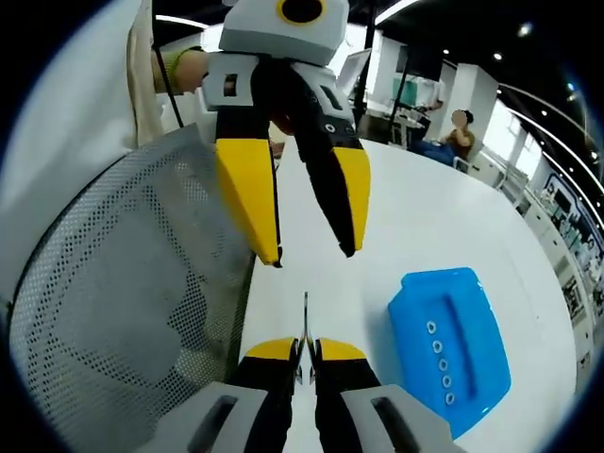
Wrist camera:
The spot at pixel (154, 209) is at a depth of 13.6 centimeters.
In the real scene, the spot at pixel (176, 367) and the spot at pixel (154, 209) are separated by 14.3 centimeters, point to point.
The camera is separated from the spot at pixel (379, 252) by 25.4 centimeters.
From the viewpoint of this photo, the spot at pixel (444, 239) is 29.4 centimeters away.
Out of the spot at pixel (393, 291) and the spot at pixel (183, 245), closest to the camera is the spot at pixel (183, 245).
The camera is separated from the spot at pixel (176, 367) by 12.6 centimeters.
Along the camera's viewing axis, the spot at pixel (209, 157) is 18.7 centimeters out.
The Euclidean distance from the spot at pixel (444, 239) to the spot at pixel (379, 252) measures 15.8 centimeters.
